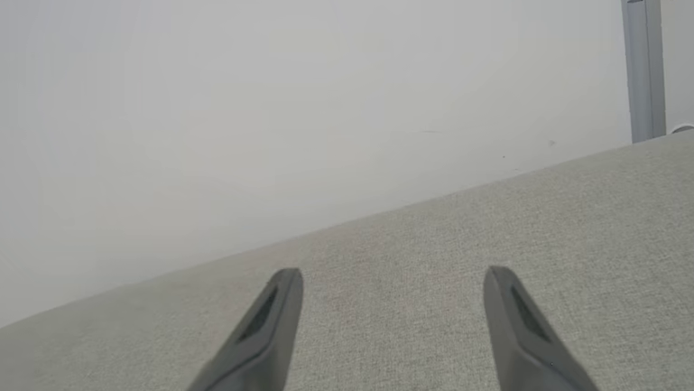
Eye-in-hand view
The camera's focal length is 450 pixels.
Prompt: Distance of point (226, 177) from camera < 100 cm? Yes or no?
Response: yes

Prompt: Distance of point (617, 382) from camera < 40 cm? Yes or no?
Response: yes

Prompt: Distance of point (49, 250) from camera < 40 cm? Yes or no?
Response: no

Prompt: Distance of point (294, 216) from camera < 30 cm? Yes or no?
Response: no

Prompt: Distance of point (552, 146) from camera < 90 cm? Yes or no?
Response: yes

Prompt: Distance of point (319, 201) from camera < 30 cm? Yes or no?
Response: no

